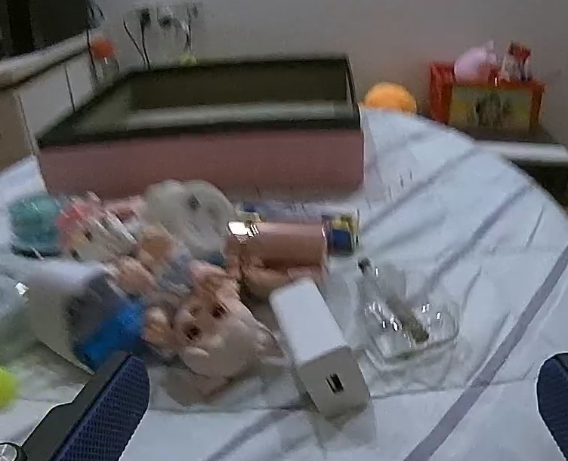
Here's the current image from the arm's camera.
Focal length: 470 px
(1) What depth would a depth sensor at the camera report for point [74, 148] (millimeters)? Reply in plain English.
Solution: Point [74, 148] has a depth from the camera of 365 mm.
(2) What depth would a depth sensor at the camera report for point [513, 430] (millimeters)? Reply in plain English.
Solution: Point [513, 430] has a depth from the camera of 168 mm.
(3) What depth would a depth sensor at the camera report for point [473, 404] (millimeters)? Reply in plain English.
Solution: Point [473, 404] has a depth from the camera of 184 mm.
(4) What depth would a depth sensor at the camera report for point [504, 152] (millimeters)? Reply in plain English.
Solution: Point [504, 152] has a depth from the camera of 1141 mm.
(5) What depth would a depth sensor at the camera report for point [356, 421] (millimeters)? Reply in plain English.
Solution: Point [356, 421] has a depth from the camera of 186 mm.
(6) What depth would a depth sensor at the camera report for point [155, 195] (millimeters)? Reply in plain English.
Solution: Point [155, 195] has a depth from the camera of 243 mm.
(7) i need the depth for point [212, 5]
[millimeters] Reply in plain English.
Solution: The camera sees point [212, 5] at a depth of 1378 mm.
